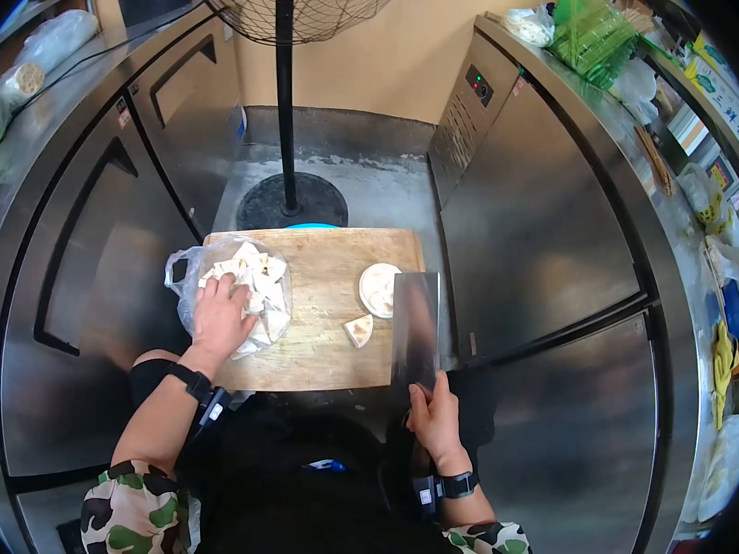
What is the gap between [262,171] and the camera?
1106 mm

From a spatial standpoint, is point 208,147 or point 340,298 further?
point 208,147

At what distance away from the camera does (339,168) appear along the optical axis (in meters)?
1.179

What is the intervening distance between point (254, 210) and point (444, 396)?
3.026 ft

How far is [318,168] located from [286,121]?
20.60 inches

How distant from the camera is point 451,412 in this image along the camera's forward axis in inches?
13.48

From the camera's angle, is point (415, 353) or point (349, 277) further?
point (349, 277)

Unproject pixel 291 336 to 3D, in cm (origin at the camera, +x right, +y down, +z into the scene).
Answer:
(-14.5, 11.1, 50.9)

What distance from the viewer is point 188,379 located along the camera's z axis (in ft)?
0.957

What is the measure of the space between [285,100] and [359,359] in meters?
0.614

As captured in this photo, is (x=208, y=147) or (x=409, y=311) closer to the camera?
(x=409, y=311)

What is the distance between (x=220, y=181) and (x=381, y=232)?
0.566 m

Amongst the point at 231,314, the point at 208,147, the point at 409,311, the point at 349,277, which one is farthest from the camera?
the point at 208,147

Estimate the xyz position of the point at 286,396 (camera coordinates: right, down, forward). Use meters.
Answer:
(-0.253, 0.369, 0.794)

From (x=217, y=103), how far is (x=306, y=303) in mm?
677

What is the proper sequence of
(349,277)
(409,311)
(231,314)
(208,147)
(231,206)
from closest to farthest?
1. (231,314)
2. (409,311)
3. (349,277)
4. (208,147)
5. (231,206)

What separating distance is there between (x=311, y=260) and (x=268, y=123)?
2.698 ft

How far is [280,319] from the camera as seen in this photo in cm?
49.7

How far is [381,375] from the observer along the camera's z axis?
20.27 inches

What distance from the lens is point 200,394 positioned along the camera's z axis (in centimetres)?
30.3

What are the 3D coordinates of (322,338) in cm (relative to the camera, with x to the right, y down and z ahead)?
(-8.8, 11.5, 52.1)

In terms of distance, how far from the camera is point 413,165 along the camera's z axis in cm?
129.4

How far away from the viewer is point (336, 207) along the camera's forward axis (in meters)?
1.073
